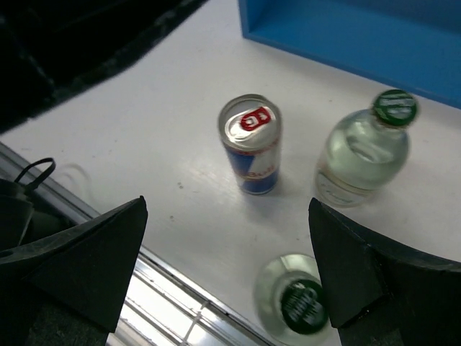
* **grip width for the green cap seen at [394, 106] (mm):** 26
* **farther from camera (the can seen at [250, 119] vs the green cap seen at [394, 106]):** can
* **camera-to-green bottle seen at [367, 147] distance (mm):** 203
